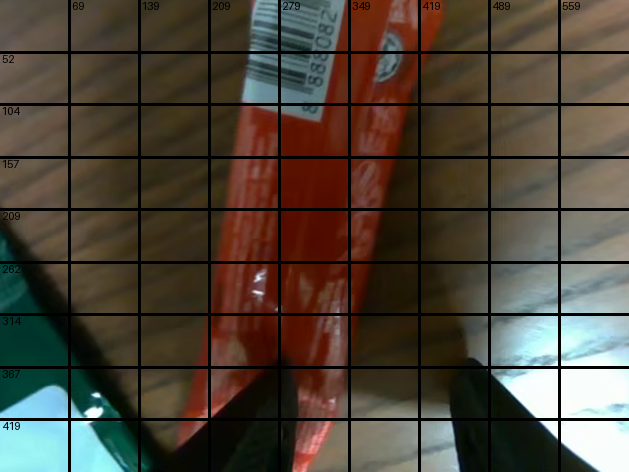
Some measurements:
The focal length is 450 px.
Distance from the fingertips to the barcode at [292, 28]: 71 mm.
